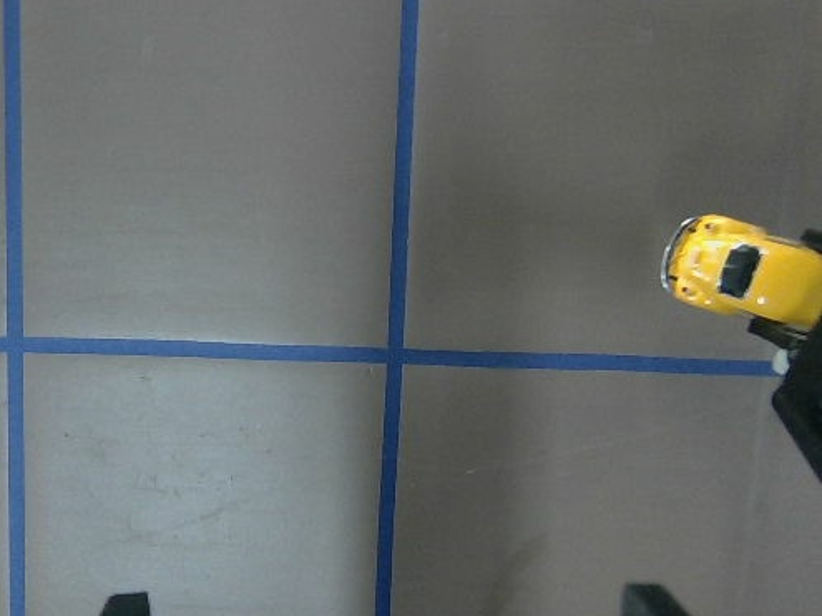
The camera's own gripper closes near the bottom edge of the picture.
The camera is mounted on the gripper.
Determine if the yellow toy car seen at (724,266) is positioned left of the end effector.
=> No.
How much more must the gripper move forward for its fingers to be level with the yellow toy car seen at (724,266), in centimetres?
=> Close to 22.1 cm.
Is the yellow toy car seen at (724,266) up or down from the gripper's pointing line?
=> It's up in the gripper's frame.
